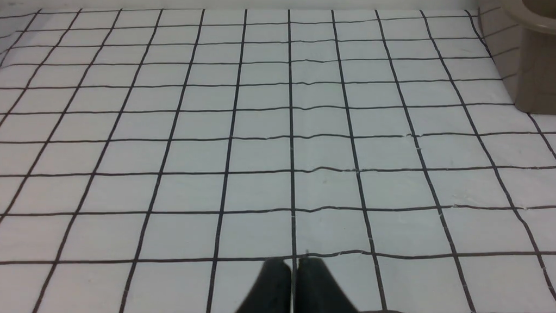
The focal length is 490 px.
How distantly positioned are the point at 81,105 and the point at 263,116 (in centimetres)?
14.7

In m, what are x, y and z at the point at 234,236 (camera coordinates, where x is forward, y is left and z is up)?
(0.290, 0.026, -0.048)

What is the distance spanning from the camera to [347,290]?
260 millimetres

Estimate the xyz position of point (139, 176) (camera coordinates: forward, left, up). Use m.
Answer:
(0.332, 0.093, -0.014)

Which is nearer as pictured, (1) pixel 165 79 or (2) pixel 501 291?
(2) pixel 501 291

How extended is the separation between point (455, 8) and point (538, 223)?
0.976ft

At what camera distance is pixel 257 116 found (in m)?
0.382

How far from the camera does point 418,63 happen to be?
438 mm

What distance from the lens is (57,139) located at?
1.193ft

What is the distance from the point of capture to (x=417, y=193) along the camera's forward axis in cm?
31.5

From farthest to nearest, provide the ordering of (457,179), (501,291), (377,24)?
(377,24), (457,179), (501,291)

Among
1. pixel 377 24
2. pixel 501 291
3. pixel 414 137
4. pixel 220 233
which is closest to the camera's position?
pixel 501 291

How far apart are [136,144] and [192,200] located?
75mm

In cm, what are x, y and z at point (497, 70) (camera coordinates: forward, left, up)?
(42.8, -19.0, 7.5)

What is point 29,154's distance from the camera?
35.0 centimetres

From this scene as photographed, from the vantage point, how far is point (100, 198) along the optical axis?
31.7cm

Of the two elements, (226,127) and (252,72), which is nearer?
(226,127)

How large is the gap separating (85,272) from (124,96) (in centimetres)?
17.6

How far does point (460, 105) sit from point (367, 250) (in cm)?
17.1

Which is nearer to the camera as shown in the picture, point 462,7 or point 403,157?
point 403,157

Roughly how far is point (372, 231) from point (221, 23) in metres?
0.300

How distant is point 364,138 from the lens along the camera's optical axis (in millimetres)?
359

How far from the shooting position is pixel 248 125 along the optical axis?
37.4cm
